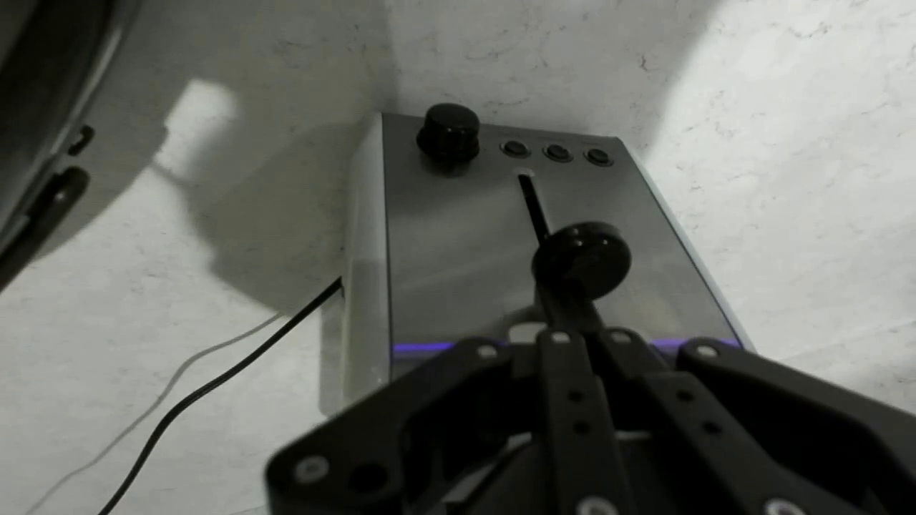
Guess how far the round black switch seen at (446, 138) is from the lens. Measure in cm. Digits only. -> 23.7
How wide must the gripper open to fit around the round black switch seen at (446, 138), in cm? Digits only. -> 2.7
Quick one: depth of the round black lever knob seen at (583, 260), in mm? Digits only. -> 159
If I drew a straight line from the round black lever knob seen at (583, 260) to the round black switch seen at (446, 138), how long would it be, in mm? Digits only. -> 105
